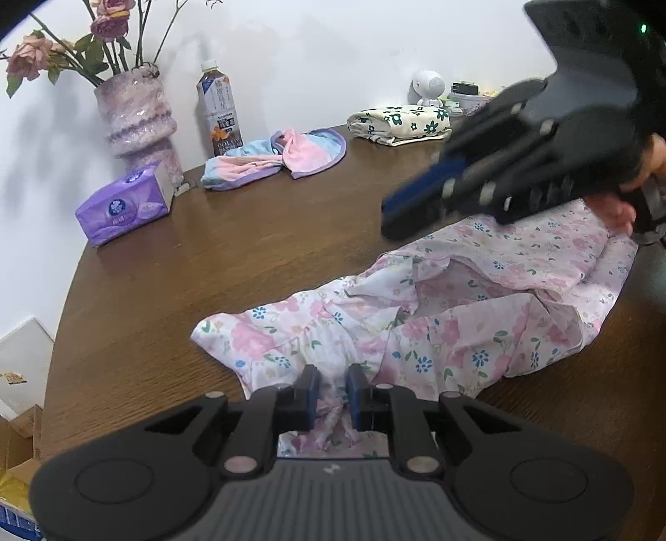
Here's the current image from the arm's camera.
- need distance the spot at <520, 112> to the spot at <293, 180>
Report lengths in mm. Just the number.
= 326
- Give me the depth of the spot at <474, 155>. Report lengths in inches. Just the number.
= 5.8
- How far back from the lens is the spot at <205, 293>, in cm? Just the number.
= 24.6
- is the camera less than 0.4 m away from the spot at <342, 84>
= No.
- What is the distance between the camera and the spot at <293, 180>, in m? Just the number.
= 0.399
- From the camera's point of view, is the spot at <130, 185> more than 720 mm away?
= No.
